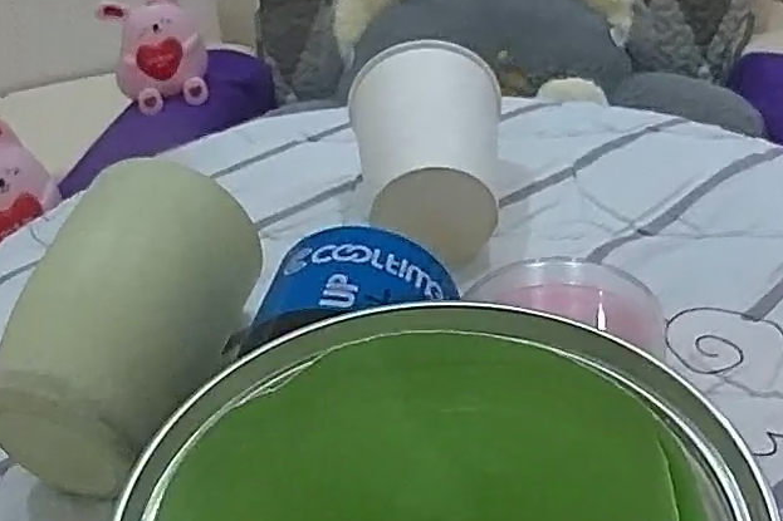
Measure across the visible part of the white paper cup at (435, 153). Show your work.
True span: about 5.6 cm
Opposite edges: (360, 153), (495, 153)
Apparent span = 495 - 360 = 135 px
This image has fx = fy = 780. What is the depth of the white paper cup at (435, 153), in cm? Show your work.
Distance = focal length * true span / apparent span = 780 * 5.6 / 135 = 32.4 cm
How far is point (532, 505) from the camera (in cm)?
9.7
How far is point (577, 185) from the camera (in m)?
0.36
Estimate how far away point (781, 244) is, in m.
0.31
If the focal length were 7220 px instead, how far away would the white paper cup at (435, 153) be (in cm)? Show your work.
Distance = focal length * true span / apparent span = 7220 * 5.6 / 135 = 299.5 cm
